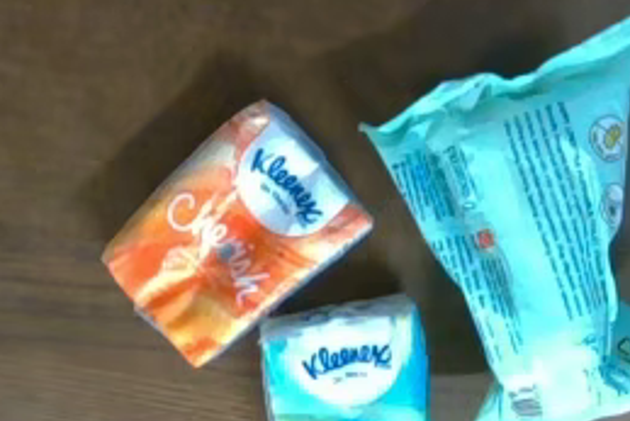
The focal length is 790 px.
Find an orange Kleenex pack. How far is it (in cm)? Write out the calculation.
Position in the image: (251, 217)
Opposite edges: (137, 306), (321, 158)
Size in the image = √((321 − 137)² + (306 − 158)²) = 236 px
Physical size ≈ 7.6 cm
Distance from the camera = focal length × physical size / size in the image = 790 × 7.6 / 236 = 25.4 cm
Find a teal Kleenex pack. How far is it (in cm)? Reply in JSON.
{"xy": [344, 351], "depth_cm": 25.1}
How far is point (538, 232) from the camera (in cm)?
21.6
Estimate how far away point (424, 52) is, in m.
0.261
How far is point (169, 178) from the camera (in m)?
0.275
